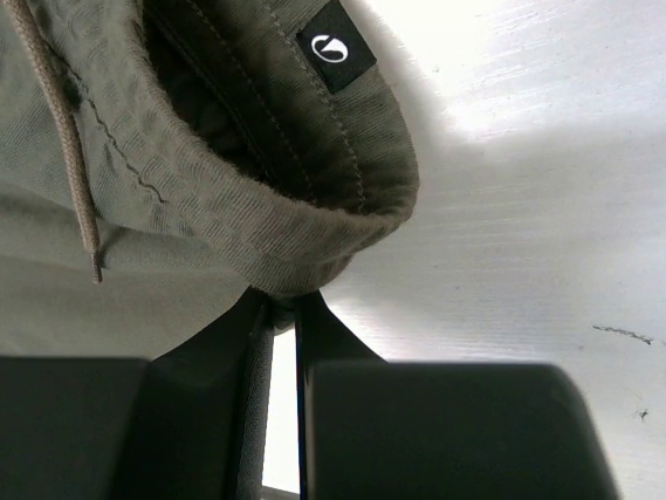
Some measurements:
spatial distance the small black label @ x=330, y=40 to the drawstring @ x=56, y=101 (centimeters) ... 9
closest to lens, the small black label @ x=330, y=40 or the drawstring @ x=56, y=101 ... small black label
